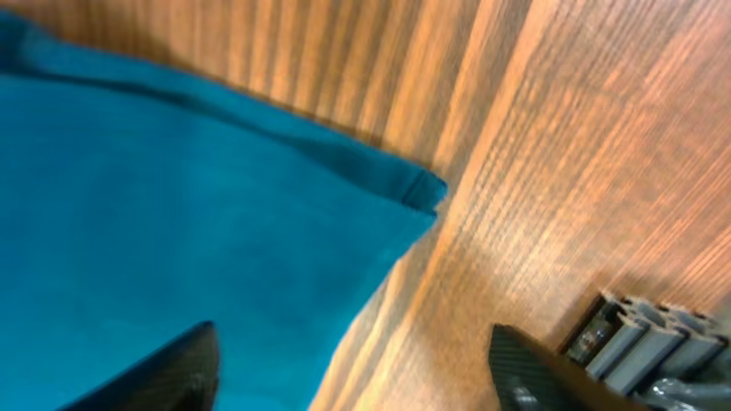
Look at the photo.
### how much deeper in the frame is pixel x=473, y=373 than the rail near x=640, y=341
1.6 inches.

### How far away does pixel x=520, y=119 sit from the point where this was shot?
5.2 inches.

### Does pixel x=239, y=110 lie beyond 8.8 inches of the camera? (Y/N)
N.

